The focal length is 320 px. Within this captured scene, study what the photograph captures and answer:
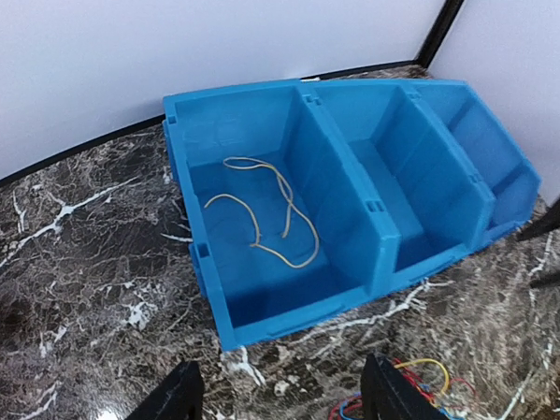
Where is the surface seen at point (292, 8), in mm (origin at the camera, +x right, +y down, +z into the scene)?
(19, -302, 418)

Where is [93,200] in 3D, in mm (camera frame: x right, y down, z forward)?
(-227, -11, 347)

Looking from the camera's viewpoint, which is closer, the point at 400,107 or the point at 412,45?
the point at 400,107

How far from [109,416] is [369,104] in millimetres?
472

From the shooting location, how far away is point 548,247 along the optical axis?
0.439 m

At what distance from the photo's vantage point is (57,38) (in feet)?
0.878

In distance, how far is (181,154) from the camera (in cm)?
26.2

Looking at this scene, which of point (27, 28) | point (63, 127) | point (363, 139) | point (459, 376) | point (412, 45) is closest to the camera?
point (27, 28)

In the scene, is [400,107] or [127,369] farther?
[400,107]

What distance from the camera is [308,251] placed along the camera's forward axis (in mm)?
356

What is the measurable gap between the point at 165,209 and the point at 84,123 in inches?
7.31

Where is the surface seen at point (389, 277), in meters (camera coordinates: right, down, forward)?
(0.101, 0.062, 0.282)

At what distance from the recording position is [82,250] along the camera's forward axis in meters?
0.314

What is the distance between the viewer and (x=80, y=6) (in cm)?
25.5

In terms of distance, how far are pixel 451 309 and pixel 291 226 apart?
0.751ft

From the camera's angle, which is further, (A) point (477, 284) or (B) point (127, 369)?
(A) point (477, 284)

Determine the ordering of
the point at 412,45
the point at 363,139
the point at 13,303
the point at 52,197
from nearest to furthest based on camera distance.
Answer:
the point at 13,303, the point at 52,197, the point at 363,139, the point at 412,45

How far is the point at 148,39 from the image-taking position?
343 millimetres

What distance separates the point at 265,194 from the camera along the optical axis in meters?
0.384

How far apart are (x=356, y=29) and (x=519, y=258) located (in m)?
0.489

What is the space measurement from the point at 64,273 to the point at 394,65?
0.743 meters

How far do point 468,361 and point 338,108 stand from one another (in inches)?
14.16

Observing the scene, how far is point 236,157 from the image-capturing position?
15.72 inches
